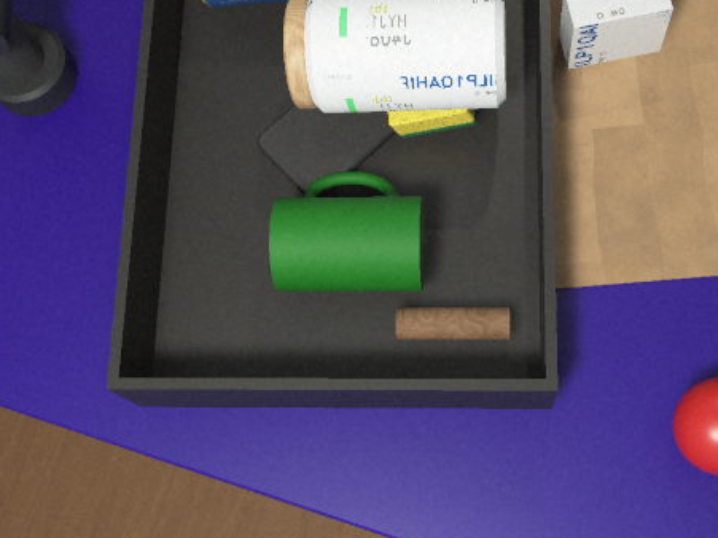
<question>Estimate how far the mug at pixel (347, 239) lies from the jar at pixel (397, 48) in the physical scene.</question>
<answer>134 millimeters</answer>
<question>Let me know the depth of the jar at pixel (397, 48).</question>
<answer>744 millimeters</answer>
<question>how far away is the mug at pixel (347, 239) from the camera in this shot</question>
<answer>755 millimeters</answer>
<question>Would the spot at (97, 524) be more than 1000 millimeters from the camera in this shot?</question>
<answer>yes</answer>
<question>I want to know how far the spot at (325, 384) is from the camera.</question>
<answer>727 millimeters</answer>
